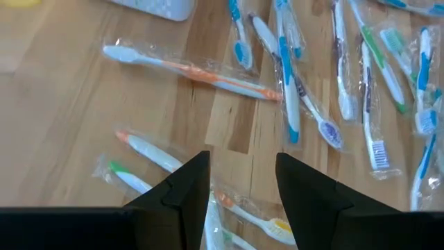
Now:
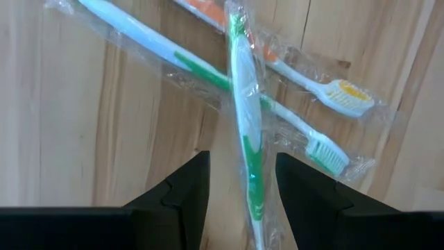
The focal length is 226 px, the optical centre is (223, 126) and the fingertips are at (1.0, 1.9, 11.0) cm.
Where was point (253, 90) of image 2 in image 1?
[217, 229]
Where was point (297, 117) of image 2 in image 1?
[250, 246]
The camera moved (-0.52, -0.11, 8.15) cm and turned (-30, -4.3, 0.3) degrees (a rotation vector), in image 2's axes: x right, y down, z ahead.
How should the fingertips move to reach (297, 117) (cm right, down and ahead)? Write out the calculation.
Match in image 1: (250, 246)
Lens distortion: small
Without the rotation = (250, 246) rotated by (30, 4.3, -0.3) degrees = (264, 118)
Disparity in x = 264 - 297 = -33 px
Pixels from centre = 264 - 223 = 41 px
Depth = (focal length · move right - pixels from centre · move ahead) / disparity = (226 · (-0.52) - 41 · 8.15) / (-33) = (-117.52 - 334.15) / (-33) = -451.67 / (-33) = 13.7 cm
Right of the camera = (x - centre x) · depth / focal length = (297 - 223) · 13.7 / 226 = 4.5 cm
Down from the camera = (y - centre y) · depth / focal length = (117 - 126) · 13.7 / 226 = -0.5 cm
From the fingertips = (right, down, depth) - fingertips = (4.5, -0.5, 13.7) - (1.0, 1.9, 11.0) = (3.5, -2.4, 2.7) cm
Is that point where the fingertips would close? no
